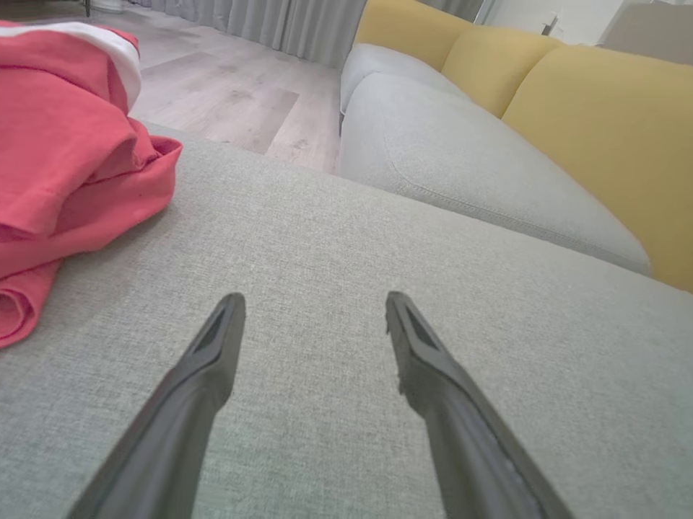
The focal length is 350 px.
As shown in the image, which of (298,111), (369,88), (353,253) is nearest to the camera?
(353,253)

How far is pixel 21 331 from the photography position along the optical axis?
0.134 metres

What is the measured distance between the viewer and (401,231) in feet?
1.045

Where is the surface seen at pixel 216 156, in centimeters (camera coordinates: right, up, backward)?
(-12.2, 9.7, -32.7)

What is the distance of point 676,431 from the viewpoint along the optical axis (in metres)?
0.227

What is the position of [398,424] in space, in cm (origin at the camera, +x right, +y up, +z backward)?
(2.5, -7.9, -16.7)

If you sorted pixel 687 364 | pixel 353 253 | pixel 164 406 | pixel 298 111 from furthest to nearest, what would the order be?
pixel 298 111 → pixel 687 364 → pixel 353 253 → pixel 164 406

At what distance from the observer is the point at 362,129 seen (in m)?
0.961

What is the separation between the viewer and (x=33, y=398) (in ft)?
0.398

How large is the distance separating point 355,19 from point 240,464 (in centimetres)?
375.4

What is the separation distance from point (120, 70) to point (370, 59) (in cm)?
182.9

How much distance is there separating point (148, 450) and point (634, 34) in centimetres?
193.3

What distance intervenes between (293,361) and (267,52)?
3399 millimetres

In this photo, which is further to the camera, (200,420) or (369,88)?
(369,88)

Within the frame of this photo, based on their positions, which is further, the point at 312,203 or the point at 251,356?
the point at 312,203

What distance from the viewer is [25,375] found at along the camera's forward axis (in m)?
0.126

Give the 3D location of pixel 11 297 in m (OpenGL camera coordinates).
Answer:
(-0.142, -0.016, -0.133)

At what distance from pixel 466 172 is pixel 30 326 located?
64.1 centimetres

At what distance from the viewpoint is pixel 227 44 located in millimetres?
2789

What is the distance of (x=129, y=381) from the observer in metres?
0.139

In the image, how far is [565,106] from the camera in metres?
1.170

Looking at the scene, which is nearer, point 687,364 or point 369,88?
point 687,364

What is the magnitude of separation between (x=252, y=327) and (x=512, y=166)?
27.93 inches
